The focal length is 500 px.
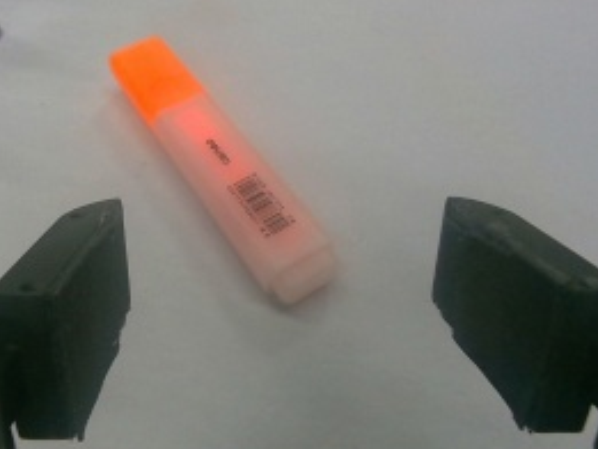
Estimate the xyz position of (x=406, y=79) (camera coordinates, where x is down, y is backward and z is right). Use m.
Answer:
(-0.059, -0.211, 0.043)

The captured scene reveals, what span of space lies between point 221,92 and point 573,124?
13.6 centimetres

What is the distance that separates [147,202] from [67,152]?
4.1cm

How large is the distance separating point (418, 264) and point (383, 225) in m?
0.017

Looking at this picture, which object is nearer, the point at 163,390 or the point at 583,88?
the point at 163,390

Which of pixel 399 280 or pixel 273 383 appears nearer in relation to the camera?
pixel 273 383

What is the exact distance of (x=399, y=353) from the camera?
0.144m

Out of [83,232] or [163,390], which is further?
[163,390]

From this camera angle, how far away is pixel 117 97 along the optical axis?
0.644 ft

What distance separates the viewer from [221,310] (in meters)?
0.148

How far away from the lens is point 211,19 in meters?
0.228

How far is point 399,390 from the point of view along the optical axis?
0.454 feet

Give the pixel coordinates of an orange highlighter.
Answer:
[221,168]

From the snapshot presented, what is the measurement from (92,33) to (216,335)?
0.516 feet

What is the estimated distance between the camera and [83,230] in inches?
3.30

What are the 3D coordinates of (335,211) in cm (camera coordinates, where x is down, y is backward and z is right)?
(-0.4, -17.1, 1.2)

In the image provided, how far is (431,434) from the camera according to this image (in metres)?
0.133

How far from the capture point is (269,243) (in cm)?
14.5
